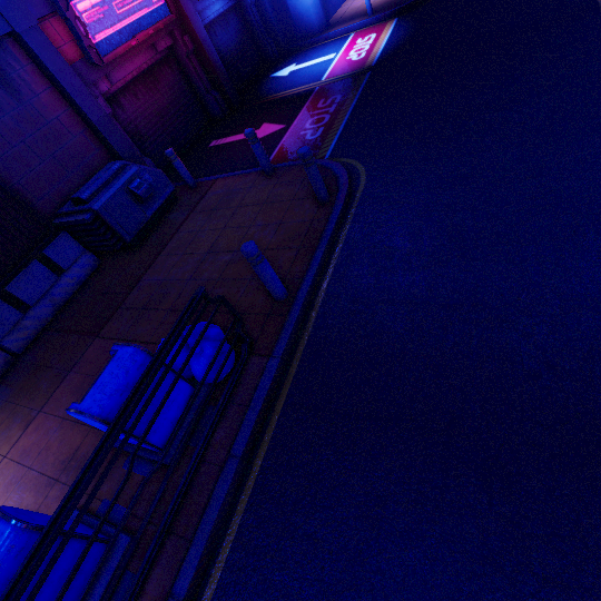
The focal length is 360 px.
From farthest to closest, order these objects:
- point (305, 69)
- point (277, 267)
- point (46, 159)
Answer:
point (305, 69), point (46, 159), point (277, 267)

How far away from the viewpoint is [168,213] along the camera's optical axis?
29.7 feet

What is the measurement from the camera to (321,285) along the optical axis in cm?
554

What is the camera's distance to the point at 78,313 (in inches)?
299

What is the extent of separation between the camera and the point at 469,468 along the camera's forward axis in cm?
327

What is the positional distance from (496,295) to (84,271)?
844 centimetres

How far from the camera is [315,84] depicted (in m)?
11.6

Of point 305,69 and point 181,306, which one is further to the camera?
point 305,69

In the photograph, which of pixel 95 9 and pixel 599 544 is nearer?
pixel 599 544

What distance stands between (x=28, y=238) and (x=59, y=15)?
16.5ft

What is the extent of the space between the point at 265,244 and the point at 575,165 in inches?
199

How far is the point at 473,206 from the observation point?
528cm

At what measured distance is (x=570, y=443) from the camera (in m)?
3.05

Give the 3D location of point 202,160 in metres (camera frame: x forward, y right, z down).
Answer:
(11.07, -3.01, -4.36)

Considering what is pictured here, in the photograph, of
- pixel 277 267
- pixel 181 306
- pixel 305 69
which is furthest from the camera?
pixel 305 69

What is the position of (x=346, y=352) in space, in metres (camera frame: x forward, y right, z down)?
(4.59, 0.61, 0.66)

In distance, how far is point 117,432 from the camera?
3.35 metres

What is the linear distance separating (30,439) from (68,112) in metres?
7.25

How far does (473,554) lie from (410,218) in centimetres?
442

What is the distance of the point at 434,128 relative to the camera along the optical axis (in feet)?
23.2

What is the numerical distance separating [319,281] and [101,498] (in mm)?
3931

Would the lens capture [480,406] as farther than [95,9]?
No

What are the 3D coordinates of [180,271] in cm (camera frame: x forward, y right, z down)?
(707, -230, -59)
